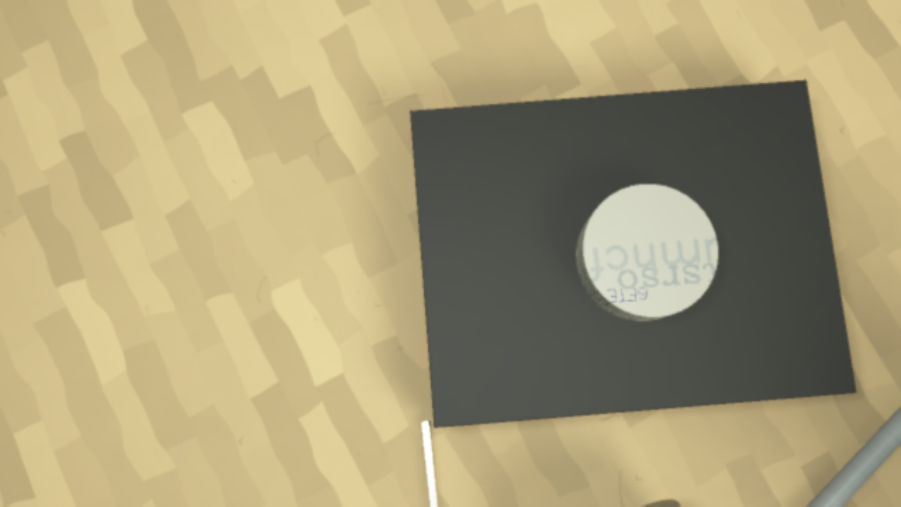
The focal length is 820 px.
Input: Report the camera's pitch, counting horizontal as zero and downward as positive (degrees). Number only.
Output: 81
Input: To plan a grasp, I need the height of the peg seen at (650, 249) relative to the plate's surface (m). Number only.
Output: 0.017
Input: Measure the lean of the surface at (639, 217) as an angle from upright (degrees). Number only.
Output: 90
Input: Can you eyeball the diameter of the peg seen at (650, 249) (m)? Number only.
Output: 0.046
